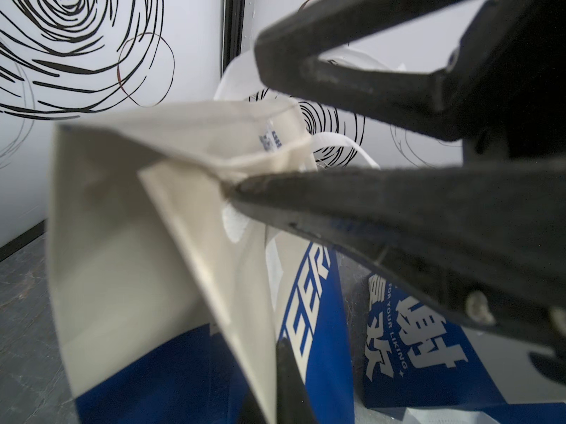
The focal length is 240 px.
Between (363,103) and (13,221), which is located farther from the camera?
(13,221)

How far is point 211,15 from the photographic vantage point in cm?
48.8

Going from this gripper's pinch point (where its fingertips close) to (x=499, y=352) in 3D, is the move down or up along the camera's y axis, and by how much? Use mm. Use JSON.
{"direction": "down", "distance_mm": 42}

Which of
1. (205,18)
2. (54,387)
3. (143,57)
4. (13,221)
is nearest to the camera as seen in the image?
(54,387)

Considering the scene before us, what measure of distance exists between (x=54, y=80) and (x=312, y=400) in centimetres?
45.3

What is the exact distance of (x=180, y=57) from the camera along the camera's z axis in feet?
1.546

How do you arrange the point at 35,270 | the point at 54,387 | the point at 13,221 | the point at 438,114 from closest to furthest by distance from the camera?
the point at 438,114 < the point at 54,387 < the point at 35,270 < the point at 13,221

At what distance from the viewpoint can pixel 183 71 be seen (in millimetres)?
490

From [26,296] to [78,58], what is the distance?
308 mm

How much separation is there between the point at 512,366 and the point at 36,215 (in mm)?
585

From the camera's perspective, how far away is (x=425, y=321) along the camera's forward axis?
0.233 m

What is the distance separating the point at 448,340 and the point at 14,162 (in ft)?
1.790

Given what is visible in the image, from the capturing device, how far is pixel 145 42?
39.5cm

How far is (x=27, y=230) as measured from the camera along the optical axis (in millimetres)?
353

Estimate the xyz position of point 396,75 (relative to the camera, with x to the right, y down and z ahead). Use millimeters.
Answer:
(37, -42, 80)

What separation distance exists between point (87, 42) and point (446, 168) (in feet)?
1.534

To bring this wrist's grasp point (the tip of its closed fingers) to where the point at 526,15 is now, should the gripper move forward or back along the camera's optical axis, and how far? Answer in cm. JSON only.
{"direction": "back", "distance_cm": 4.0}

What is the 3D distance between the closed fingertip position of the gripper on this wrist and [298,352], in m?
0.018

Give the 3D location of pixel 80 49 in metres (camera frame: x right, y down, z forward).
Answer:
(-0.282, -0.212, 0.320)

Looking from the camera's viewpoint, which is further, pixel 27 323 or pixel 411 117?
pixel 27 323

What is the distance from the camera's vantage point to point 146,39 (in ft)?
1.292

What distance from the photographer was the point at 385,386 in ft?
0.923

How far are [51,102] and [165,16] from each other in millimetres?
227

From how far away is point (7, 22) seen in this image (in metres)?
0.250

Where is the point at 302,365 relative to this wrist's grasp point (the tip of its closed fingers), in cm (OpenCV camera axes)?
(1.2, 1.2, 0.9)

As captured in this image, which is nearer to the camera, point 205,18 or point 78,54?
point 78,54

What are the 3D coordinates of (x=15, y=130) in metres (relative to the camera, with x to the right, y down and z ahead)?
(-0.350, -0.100, 0.295)
